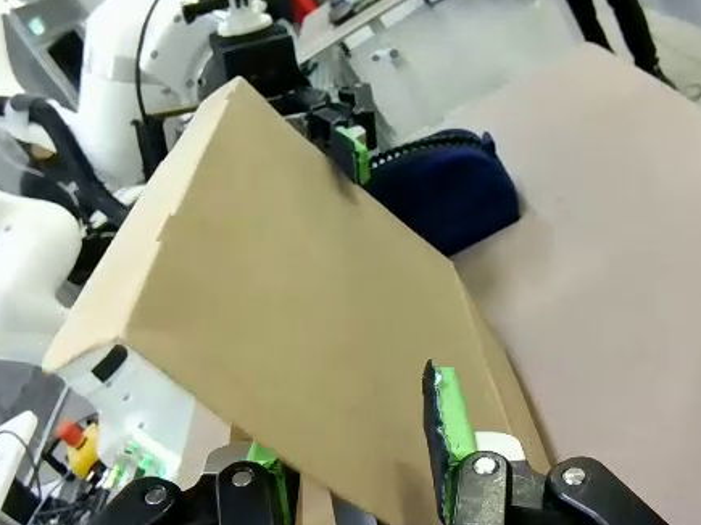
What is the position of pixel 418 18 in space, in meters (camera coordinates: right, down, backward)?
(0.623, -2.232, -5.041)

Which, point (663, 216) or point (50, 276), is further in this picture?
point (50, 276)

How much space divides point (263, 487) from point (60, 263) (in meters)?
0.718

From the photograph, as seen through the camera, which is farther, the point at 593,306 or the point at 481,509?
the point at 593,306

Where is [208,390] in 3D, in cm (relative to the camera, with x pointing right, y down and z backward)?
(-2.9, 2.7, -11.8)

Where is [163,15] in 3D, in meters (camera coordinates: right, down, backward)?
(-0.140, -0.182, -0.395)

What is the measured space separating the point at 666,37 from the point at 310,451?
113.94 inches

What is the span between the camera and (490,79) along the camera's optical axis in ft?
9.951

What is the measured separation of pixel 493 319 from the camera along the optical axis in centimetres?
45.0

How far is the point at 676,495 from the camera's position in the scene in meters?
0.260

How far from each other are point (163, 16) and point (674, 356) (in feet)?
1.388

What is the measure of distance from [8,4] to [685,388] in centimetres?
546.7

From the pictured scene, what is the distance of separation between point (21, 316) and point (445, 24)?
172.33 inches

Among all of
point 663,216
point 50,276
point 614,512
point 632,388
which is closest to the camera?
point 614,512

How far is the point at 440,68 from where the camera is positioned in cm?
361.3

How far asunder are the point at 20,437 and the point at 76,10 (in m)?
5.403

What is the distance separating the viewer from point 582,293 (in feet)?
1.356

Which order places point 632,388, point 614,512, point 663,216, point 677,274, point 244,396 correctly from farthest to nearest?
point 663,216, point 677,274, point 632,388, point 244,396, point 614,512

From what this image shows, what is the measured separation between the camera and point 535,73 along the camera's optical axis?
0.747 metres

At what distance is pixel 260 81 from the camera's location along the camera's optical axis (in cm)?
38.8

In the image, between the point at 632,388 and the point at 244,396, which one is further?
the point at 632,388

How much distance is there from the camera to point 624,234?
429 mm

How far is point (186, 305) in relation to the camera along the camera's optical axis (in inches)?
5.29
